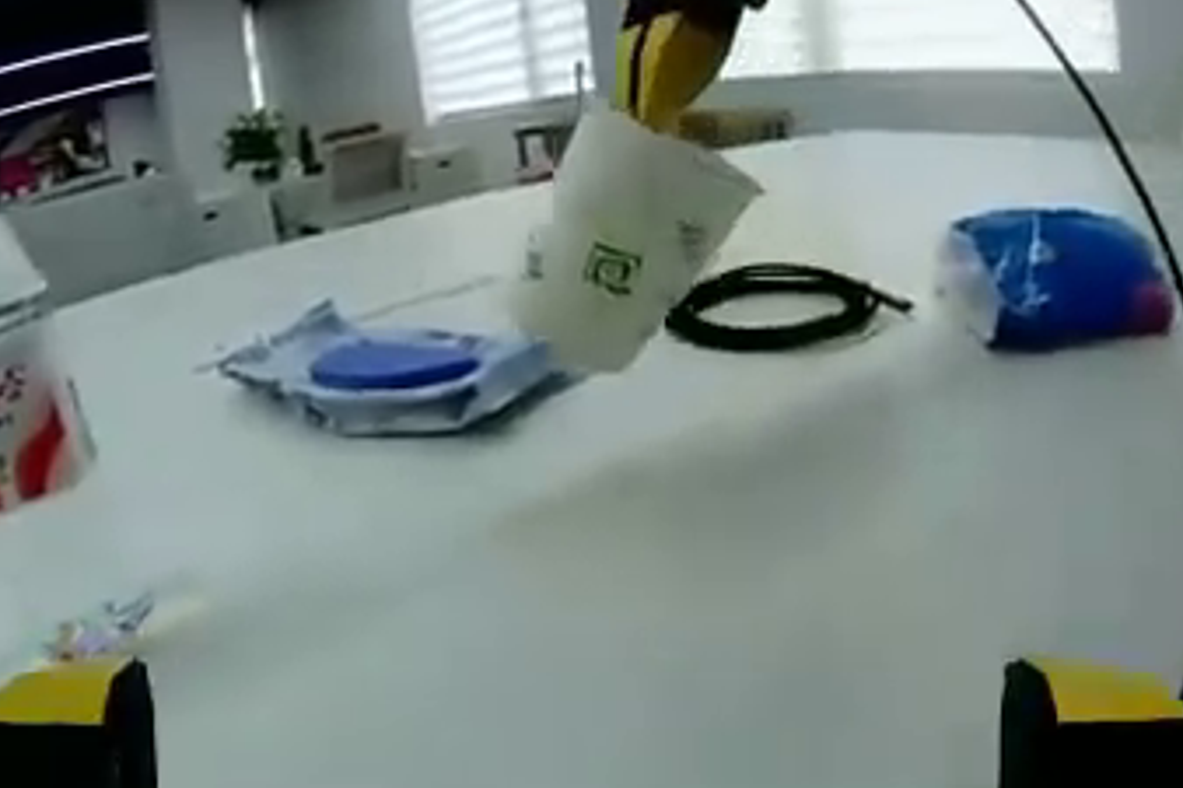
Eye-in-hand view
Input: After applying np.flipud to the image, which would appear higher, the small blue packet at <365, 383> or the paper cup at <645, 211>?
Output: the small blue packet
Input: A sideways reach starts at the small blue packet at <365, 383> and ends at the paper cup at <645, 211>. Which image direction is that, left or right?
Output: right
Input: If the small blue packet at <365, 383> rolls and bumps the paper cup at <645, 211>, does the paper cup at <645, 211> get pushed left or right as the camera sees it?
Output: right
